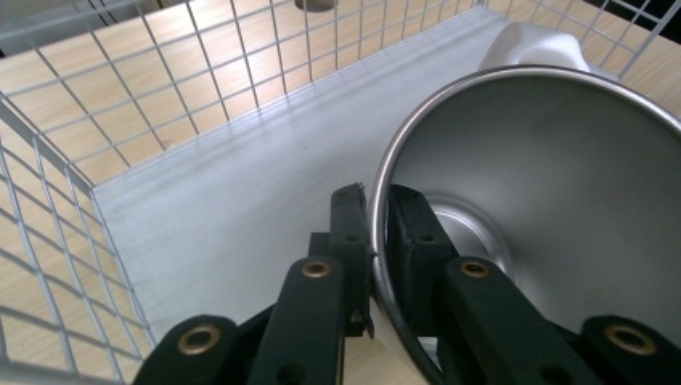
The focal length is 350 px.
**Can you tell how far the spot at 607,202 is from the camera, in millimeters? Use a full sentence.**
From where the picture was taken, the spot at 607,202 is about 132 millimeters away.

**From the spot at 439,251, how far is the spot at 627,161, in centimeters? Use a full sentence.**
Between the spot at 439,251 and the spot at 627,161, the distance is 9.0 centimeters.

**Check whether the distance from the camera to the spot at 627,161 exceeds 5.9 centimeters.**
yes

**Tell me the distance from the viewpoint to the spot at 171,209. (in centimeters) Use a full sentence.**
The distance between the lens and the spot at 171,209 is 22.0 centimeters.

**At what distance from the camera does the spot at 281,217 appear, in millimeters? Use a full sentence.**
The distance between the lens and the spot at 281,217 is 216 millimeters.

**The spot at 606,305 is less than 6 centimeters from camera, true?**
no

